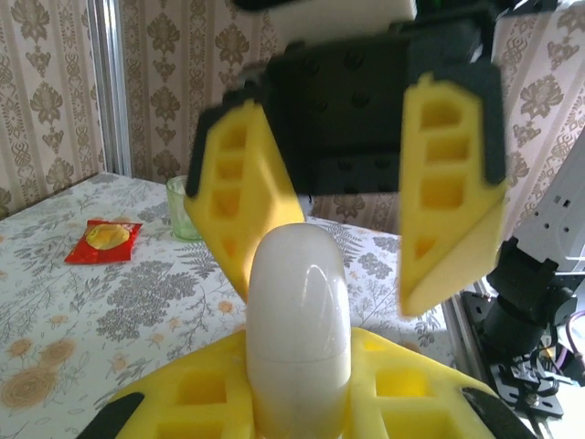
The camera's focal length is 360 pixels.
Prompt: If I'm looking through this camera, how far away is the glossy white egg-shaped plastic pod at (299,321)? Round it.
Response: Approx. 0.06 m

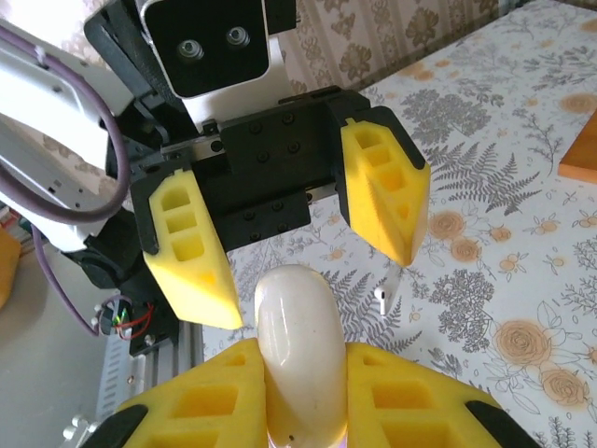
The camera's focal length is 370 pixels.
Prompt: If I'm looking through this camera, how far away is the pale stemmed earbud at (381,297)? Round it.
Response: Approx. 0.38 m

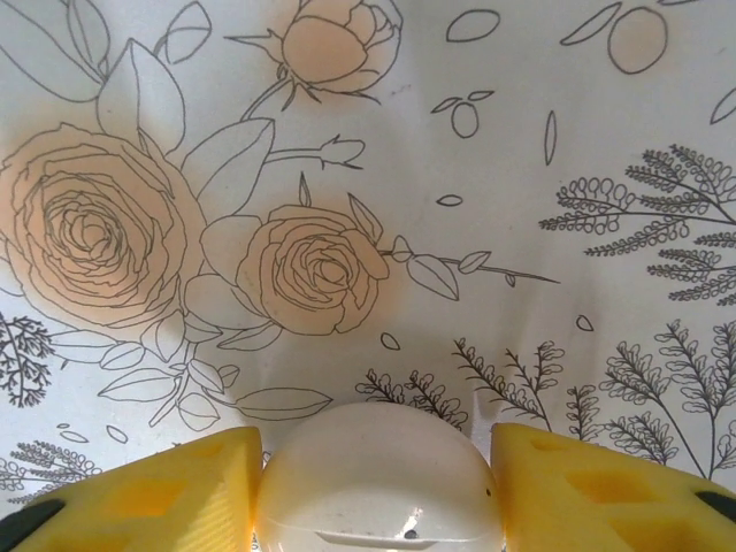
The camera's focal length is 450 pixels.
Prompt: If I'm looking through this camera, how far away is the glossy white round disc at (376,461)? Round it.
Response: Approx. 0.08 m

